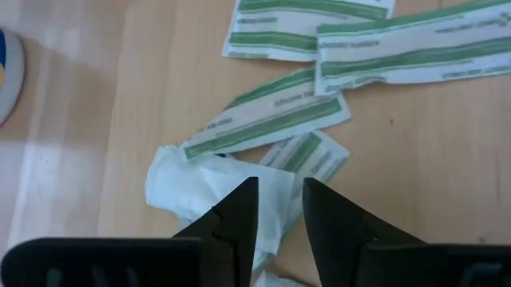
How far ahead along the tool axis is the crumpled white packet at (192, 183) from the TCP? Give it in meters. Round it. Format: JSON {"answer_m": 0.03}
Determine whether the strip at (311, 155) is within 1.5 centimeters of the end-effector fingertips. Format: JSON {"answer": false}
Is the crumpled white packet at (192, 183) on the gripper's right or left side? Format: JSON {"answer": "left"}
